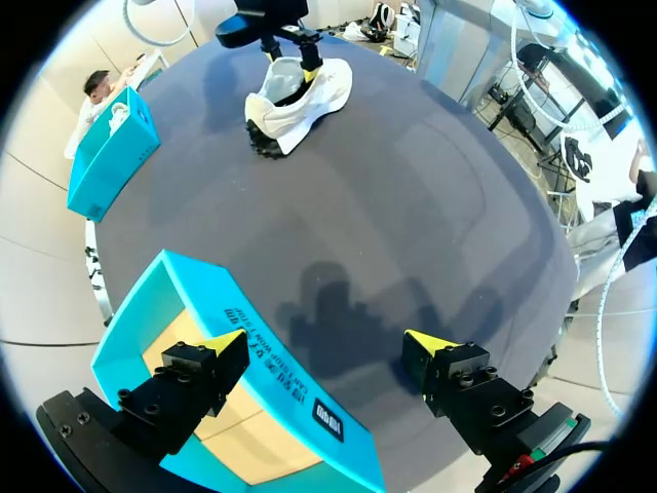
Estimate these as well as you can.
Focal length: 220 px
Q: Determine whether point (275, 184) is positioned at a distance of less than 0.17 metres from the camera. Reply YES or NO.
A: NO
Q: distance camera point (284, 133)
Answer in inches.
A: 12.8 inches
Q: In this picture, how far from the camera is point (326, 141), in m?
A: 0.356 metres
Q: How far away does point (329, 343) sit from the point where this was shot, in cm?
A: 29.0 centimetres
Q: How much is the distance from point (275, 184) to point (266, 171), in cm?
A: 3.5 centimetres
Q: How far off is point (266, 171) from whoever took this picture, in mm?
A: 348 millimetres
